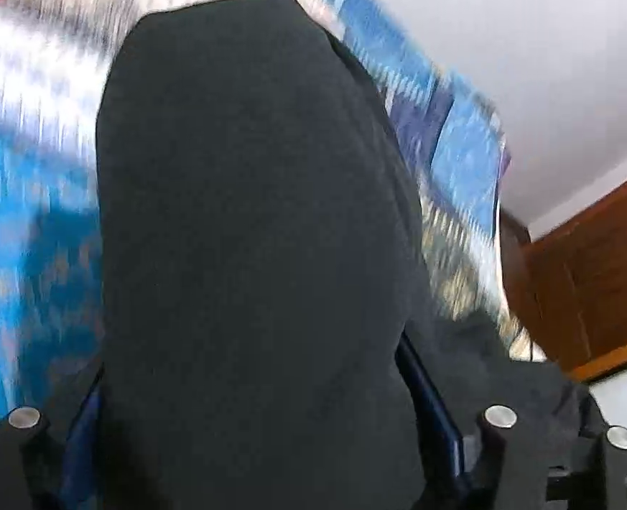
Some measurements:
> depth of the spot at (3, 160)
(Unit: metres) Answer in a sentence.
I'd say 0.238 meters.
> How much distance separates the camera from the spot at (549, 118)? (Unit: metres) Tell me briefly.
Roughly 1.626 meters.
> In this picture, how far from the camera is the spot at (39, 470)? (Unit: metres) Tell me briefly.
Maybe 0.061 meters.
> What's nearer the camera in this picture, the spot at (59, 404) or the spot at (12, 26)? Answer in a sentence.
It looks like the spot at (59, 404) is nearer.
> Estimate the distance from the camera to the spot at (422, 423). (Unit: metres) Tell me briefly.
Looks like 0.087 meters.
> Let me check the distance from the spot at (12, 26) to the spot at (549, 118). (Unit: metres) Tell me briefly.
Around 1.895 meters.
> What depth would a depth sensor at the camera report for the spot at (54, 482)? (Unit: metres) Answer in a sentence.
Its depth is about 0.060 meters.
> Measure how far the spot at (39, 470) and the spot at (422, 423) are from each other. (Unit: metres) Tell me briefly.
approx 0.075 meters
